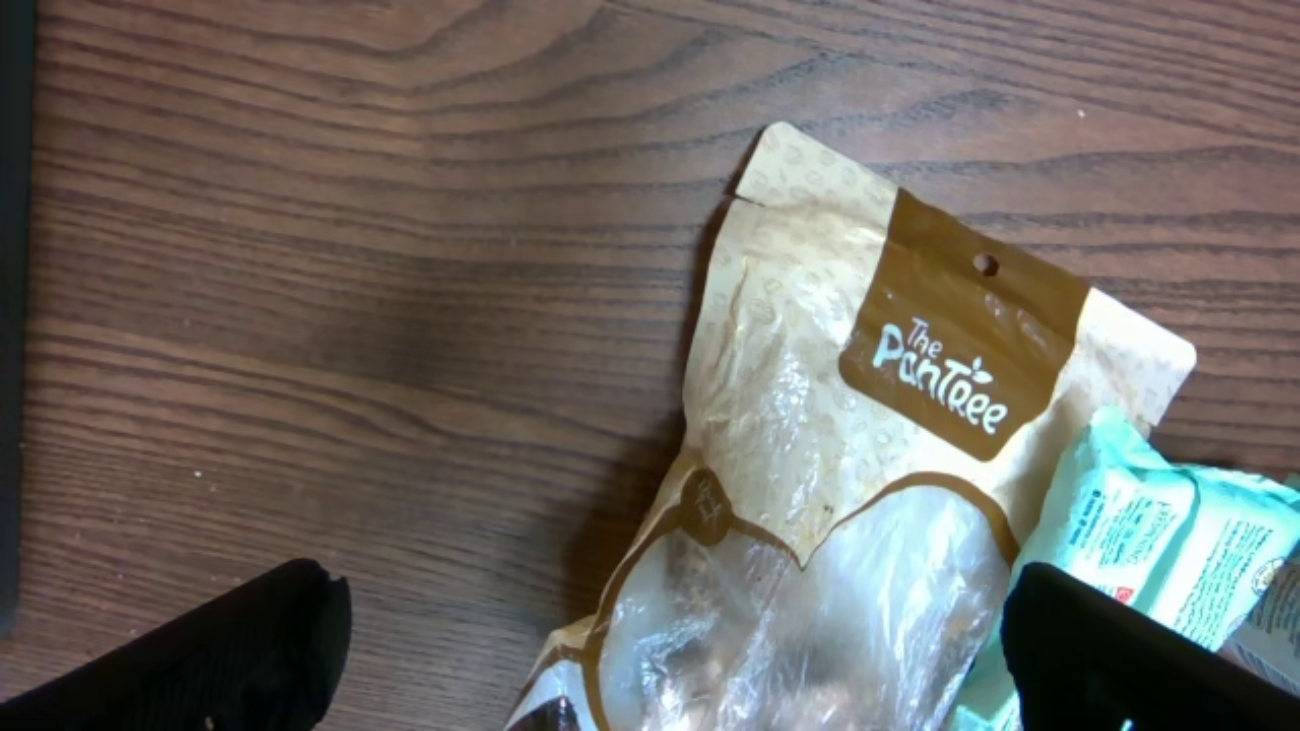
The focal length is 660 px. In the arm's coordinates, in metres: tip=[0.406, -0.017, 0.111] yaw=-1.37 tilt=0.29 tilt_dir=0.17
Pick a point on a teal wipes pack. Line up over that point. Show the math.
Teal wipes pack: pixel (1175, 535)
Where the gripper would land: (646, 412)
Gap right in the image ≈ 0.147 m
Gap up in the image ≈ -0.025 m
Image right, in the arm's axes = (cos(yaw), sin(yaw)) = (cos(-1.37), sin(-1.37)) = (0.199, -0.980)
Image up, in the arm's axes = (-sin(yaw), cos(yaw)) = (0.980, 0.199)
Move = gap right * image right + gap up * image up = 0.147 * (0.199, -0.980) + (-0.025) * (0.980, 0.199) = (0.005, -0.149) m
Target = tip + move = (0.406, -0.017) + (0.005, -0.149) = (0.411, -0.166) m
Distance to move = sqrt(0.005^2 + (-0.149)^2) = 0.149 m
Lined up before the move (within 0.02 m)? 0.149 >= 0.02, so no
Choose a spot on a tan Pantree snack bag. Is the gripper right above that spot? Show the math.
Tan Pantree snack bag: pixel (908, 358)
Where the gripper would land: (646, 412)
Gap right in the image ≈ 0.072 m
Gap up in the image ≈ 0.022 m
Image right, in the arm's axes = (cos(yaw), sin(yaw)) = (cos(-1.37), sin(-1.37)) = (0.199, -0.980)
Image up, in the arm's axes = (-sin(yaw), cos(yaw)) = (0.980, 0.199)
Move = gap right * image right + gap up * image up = 0.072 * (0.199, -0.980) + 0.022 * (0.980, 0.199) = (0.036, -0.066) m
Target = tip + move = (0.406, -0.017) + (0.036, -0.066) = (0.442, -0.083) m
Distance to move = sqrt(0.036^2 + (-0.066)^2) = 0.075 m
Lined up (within 0.02 m)? 0.075 >= 0.02, so no
